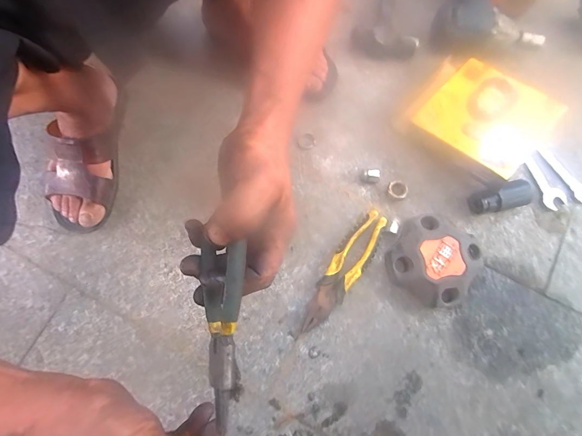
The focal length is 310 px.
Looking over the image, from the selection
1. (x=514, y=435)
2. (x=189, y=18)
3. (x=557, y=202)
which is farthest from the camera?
(x=189, y=18)

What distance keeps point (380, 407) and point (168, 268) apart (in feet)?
1.155

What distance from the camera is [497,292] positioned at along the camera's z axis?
0.431 m

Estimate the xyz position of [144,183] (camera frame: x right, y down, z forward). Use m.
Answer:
(-0.225, -0.053, 0.484)

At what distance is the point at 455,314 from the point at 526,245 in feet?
0.515

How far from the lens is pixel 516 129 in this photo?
18.29 inches

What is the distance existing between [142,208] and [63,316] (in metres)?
0.180

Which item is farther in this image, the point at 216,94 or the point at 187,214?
the point at 216,94

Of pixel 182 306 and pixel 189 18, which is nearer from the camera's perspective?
pixel 182 306

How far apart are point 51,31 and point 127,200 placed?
0.236m

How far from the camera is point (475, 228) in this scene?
457 mm

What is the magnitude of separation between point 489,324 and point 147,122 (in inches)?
23.67

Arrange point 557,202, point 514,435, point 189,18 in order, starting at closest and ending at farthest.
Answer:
point 514,435 < point 557,202 < point 189,18

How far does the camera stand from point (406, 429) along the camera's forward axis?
15.69 inches

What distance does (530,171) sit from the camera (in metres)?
0.479

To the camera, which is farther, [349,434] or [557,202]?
[557,202]

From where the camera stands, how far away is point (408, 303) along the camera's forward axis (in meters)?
0.431

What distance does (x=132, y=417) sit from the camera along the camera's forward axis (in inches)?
7.67

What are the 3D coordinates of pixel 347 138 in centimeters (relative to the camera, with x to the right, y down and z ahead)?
(9.3, -12.9, 49.6)

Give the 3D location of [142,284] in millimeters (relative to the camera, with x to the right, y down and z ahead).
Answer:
(-213, 96, 454)

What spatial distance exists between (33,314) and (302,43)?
0.501 meters

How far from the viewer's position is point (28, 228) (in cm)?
46.4

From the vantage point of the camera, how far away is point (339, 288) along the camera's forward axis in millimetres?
431
